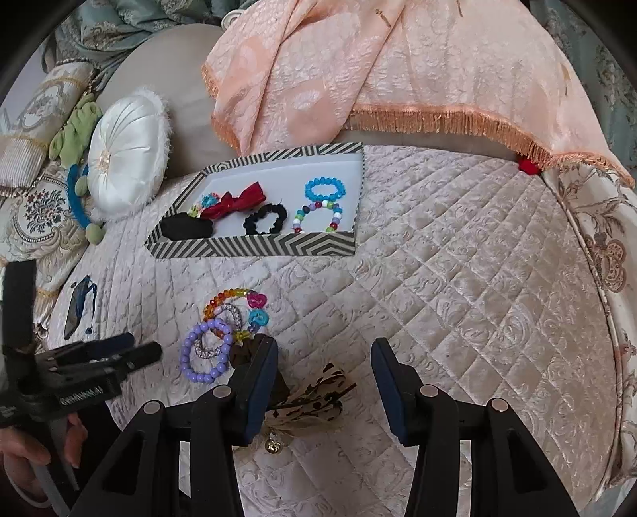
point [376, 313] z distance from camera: 22.0 cm
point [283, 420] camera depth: 15.5 cm
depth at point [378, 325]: 21.3 cm
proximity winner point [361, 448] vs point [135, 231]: point [361, 448]
